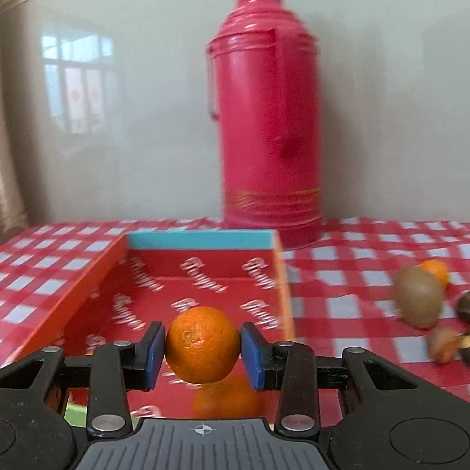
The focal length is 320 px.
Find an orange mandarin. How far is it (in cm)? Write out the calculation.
Location: (202, 343)
Endpoints: (203, 306), (203, 383)
Span in the image = 383 - 306 = 77 px
Physical span ≈ 3.3 cm
Distance = focal length * physical span / span in the image = 320 * 3.3 / 77 = 13.7 cm
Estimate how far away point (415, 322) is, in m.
0.237
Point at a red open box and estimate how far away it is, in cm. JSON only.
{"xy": [100, 288], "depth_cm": 29.4}
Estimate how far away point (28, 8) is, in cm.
48.3
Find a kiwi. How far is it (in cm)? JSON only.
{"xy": [418, 302], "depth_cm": 23.1}
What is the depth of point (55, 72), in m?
0.538
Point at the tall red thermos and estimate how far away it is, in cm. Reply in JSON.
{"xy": [268, 126], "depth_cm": 36.0}
